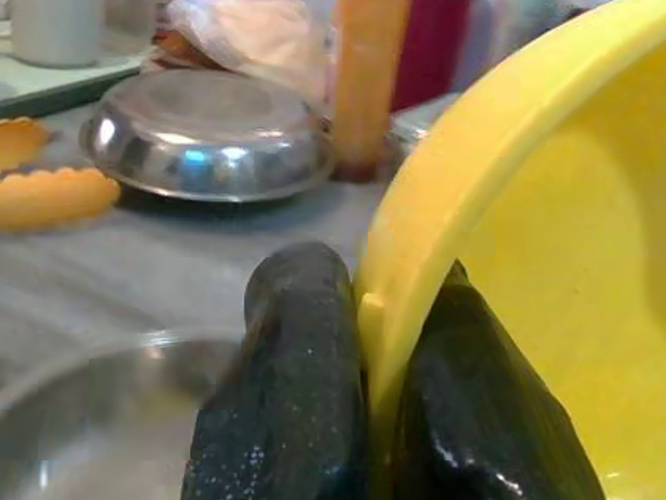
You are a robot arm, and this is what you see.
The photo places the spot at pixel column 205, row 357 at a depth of 23.3 cm.
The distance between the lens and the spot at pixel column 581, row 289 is 12.7 cm.
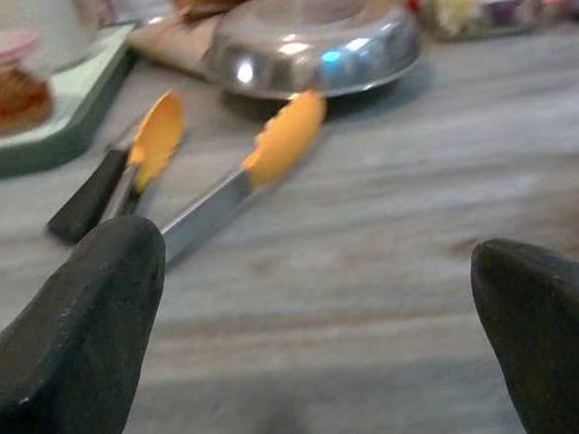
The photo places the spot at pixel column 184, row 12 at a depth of 44.8 cm.
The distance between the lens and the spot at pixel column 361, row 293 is 20.3 cm.
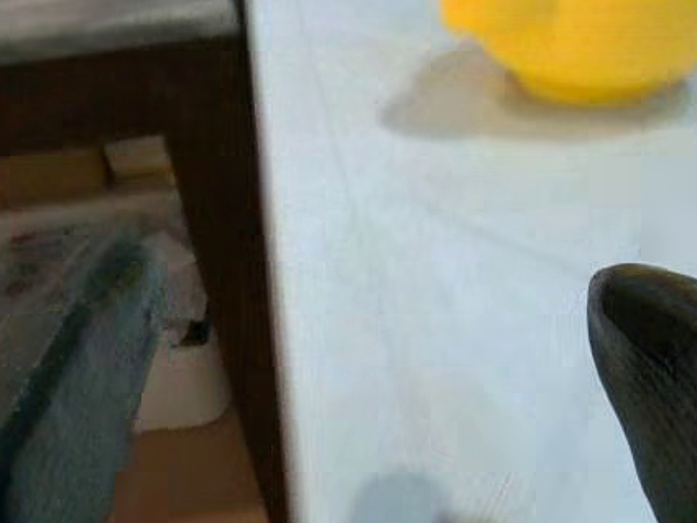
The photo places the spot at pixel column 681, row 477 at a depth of 7.9 cm.
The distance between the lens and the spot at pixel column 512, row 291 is 19.0 cm.
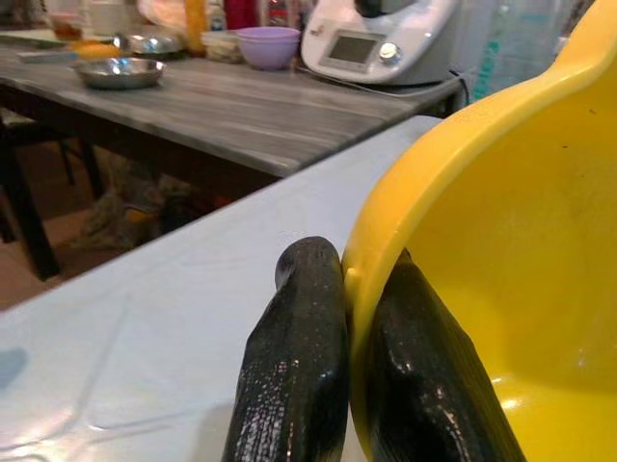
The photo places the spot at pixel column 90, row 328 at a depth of 20.0 cm.
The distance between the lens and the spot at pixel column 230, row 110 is 58.8 cm.
